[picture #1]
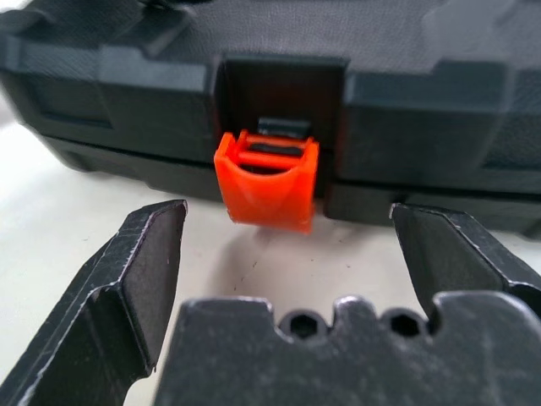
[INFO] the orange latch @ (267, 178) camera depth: 8.6 centimeters.
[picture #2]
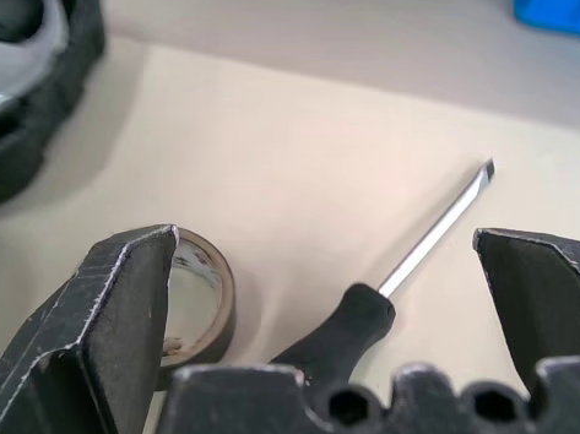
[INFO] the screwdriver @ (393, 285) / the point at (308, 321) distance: 3.5 centimeters.
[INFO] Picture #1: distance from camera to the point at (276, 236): 13.1 centimeters.
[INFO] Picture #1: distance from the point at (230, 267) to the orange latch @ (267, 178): 5.0 centimeters.
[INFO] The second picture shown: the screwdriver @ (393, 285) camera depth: 17.6 centimeters.
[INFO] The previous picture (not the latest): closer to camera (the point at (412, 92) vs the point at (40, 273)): The point at (412, 92).
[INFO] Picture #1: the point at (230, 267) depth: 12.4 centimeters.
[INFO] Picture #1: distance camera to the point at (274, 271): 12.2 centimeters.
